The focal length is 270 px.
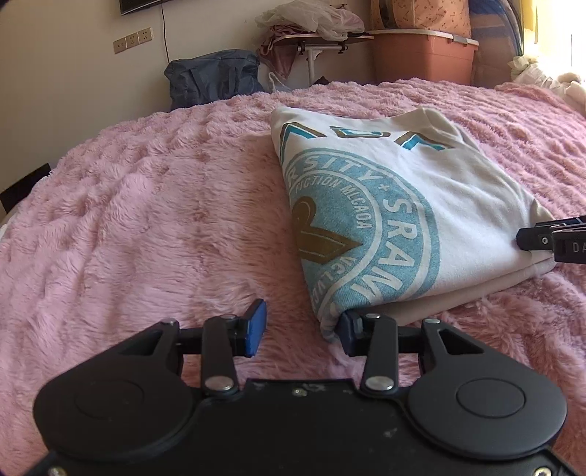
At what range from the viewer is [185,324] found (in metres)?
0.15

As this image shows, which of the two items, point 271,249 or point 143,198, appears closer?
point 271,249

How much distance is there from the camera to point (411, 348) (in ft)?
0.29

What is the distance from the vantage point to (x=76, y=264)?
0.20 m

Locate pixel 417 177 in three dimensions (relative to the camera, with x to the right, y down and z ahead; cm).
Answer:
(8.9, -4.7, 18.8)

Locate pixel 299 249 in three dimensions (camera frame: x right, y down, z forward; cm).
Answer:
(0.0, 0.6, 16.0)

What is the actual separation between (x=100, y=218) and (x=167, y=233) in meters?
0.12

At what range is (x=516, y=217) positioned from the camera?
0.16 meters

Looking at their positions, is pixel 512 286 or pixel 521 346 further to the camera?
pixel 512 286

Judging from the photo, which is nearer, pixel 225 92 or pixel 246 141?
pixel 246 141

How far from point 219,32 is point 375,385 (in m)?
1.74

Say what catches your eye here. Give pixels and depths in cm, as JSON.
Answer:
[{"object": "pink fluffy blanket", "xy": [164, 219], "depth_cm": 23.0}, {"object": "dark blue bag", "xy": [216, 80], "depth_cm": 120.2}, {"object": "orange storage box", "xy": [425, 55], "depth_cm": 98.3}, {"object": "folded white sweatshirt", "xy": [457, 204], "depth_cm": 16.8}]

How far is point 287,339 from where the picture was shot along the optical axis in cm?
13.7

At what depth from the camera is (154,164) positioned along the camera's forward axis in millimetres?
342

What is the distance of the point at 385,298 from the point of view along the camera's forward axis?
0.12 meters

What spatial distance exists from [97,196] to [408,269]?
369mm

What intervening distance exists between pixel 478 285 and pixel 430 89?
783 millimetres

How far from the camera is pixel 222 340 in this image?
0.08 m
